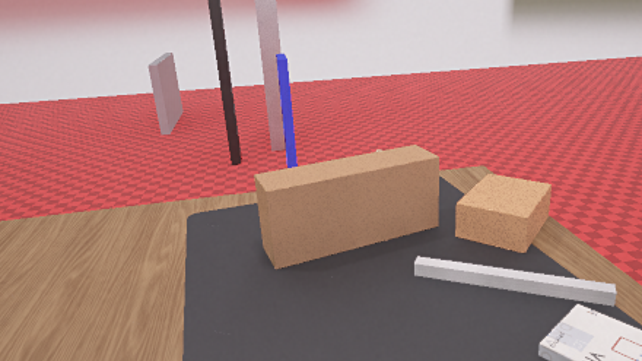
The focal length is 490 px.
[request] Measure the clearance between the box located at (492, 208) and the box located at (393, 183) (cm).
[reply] 2.5
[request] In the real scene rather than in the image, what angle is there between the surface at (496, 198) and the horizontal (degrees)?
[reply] 0
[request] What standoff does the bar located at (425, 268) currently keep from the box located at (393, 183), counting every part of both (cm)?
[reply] 5.9
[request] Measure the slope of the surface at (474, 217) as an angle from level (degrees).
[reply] 90
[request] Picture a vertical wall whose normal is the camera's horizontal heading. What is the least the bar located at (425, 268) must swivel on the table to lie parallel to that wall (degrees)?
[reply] 24
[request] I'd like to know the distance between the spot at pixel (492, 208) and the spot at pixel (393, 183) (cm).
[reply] 9.8
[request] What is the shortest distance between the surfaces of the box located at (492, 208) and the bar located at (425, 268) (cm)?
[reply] 5.1
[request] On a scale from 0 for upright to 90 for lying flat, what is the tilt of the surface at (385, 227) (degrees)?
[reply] 0
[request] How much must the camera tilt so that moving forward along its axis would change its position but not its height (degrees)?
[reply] 21
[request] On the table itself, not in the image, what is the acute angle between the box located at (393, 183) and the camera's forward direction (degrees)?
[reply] 72
